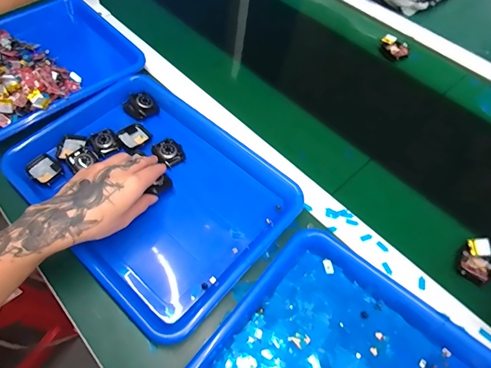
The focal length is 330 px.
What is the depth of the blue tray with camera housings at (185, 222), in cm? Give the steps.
Edge pixels: (50, 122), (224, 297)
Actual span ≈ 33.0 cm
Apparent span = √((224 - 50)² + (297 - 122)²) = 247 px
Depth = focal length × actual span / apparent span = 330 × 33.0 / 247 = 44.1 cm
